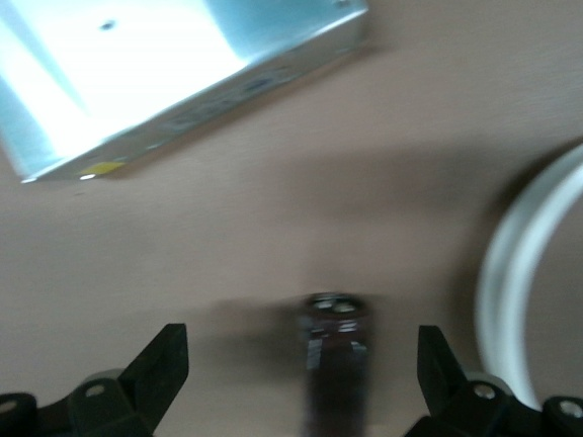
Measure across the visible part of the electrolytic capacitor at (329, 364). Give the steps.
Physical size ≈ 2.6 cm
Edge pixels: (306, 364), (369, 364)
Size in the image = 369 − 306 = 63 px
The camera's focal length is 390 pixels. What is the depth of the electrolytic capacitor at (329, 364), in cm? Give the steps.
Depth = focal length × physical size ÷ size in the image = 390 × 2.6 ÷ 63 = 16.1 cm
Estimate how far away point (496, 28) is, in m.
0.17
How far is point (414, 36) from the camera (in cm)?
16.6
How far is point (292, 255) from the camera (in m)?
0.17
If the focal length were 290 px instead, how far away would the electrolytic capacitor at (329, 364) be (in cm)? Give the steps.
Depth = focal length × physical size ÷ size in the image = 290 × 2.6 ÷ 63 = 12.0 cm
